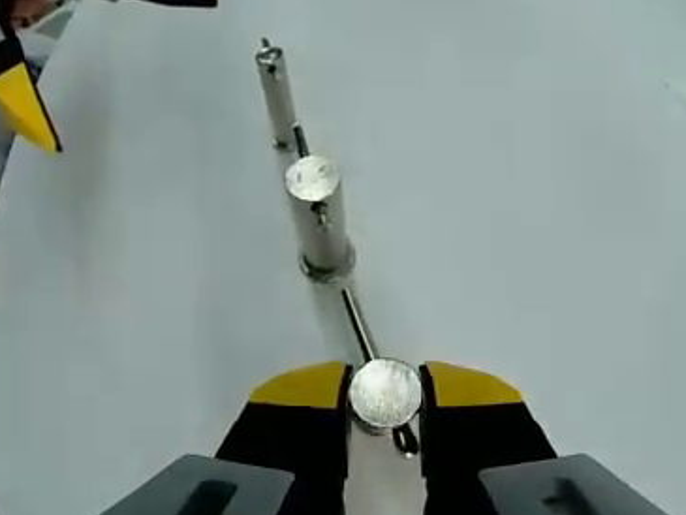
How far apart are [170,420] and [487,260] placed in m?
0.169

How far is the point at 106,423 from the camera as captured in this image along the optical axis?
159 mm

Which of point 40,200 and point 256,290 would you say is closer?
point 256,290

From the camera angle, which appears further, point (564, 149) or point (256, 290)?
point (564, 149)

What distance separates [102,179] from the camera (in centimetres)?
22.4

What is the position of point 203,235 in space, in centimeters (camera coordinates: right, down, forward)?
(-7.3, -1.0, 20.2)

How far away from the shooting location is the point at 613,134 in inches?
8.65

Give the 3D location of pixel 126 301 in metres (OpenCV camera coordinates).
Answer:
(-0.112, 0.027, 0.187)

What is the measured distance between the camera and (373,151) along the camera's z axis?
221 millimetres

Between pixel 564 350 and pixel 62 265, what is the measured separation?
274 millimetres

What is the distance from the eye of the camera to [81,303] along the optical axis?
187mm

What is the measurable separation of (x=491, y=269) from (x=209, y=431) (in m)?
0.151

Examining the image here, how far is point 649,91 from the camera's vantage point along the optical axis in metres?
0.239

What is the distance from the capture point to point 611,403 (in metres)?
0.150

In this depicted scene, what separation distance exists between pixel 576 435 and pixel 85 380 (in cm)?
23.5

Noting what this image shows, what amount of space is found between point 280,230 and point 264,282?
0.097 ft

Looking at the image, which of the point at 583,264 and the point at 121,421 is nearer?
the point at 121,421

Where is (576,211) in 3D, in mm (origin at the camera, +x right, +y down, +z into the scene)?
(130, -22, 196)

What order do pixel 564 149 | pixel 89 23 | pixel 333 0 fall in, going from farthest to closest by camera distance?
pixel 89 23, pixel 333 0, pixel 564 149

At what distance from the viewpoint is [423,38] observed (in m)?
0.270

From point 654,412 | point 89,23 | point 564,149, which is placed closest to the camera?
point 654,412

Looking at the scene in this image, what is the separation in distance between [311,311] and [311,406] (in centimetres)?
8.8

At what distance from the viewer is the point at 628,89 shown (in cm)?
24.0
